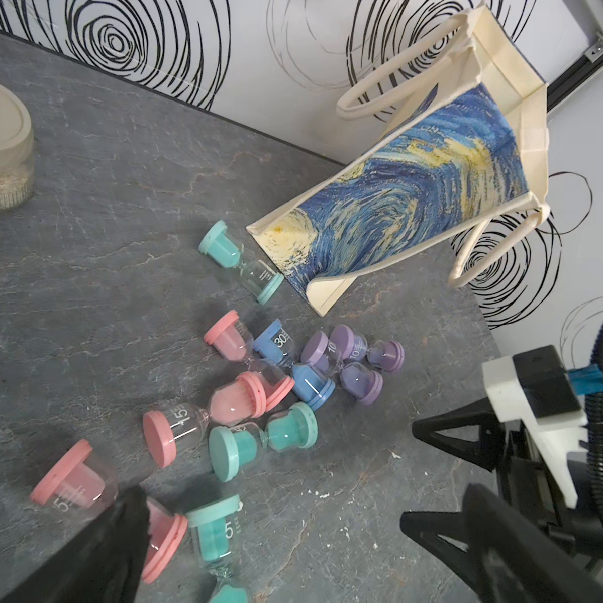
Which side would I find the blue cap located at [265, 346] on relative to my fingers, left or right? Left.
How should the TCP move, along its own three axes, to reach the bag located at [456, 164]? Right by 15.6 cm, up by 5.2 cm and forward by 30.6 cm.
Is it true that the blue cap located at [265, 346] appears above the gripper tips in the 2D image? Yes.
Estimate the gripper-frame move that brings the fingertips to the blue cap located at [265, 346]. Left by 4.2 cm, down by 11.7 cm and forward by 24.8 cm.
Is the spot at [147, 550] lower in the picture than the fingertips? Yes.
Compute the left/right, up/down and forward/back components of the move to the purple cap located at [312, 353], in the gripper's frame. Right by 1.0 cm, down by 14.0 cm and forward by 26.9 cm.
